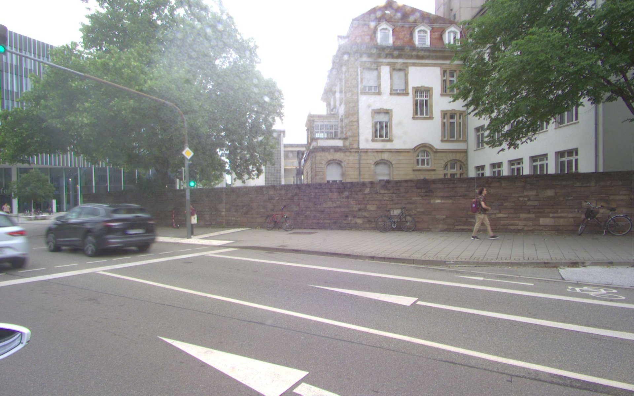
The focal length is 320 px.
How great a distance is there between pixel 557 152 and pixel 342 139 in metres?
16.5

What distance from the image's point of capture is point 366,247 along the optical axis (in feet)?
34.8

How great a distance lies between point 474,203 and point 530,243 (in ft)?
6.85

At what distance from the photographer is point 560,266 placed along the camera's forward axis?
7.90m

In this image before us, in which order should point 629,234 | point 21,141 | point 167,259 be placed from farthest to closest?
1. point 21,141
2. point 629,234
3. point 167,259

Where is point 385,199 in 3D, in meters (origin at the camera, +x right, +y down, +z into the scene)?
(3.16, -0.20, 14.97)

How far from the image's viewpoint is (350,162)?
3061 cm

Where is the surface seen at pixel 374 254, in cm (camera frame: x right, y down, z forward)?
(167, 141, 944)

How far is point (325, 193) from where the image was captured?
1617 cm

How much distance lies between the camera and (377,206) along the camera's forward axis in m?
15.2

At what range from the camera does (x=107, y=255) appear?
9738mm

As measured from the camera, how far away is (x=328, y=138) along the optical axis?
1201 inches

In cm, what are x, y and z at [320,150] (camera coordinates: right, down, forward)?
(30, -476, 3023)

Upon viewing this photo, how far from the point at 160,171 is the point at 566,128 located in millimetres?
28489

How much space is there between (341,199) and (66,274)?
36.4 feet

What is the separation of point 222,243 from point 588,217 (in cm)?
1374

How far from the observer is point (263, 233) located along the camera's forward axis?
15.6 meters

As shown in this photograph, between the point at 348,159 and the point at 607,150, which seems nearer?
the point at 607,150

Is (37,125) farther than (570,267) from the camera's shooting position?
Yes

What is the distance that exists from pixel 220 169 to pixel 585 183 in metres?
23.9

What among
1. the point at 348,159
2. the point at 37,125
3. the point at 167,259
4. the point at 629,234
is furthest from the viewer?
the point at 348,159

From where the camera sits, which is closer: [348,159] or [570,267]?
[570,267]

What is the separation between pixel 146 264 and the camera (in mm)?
8409
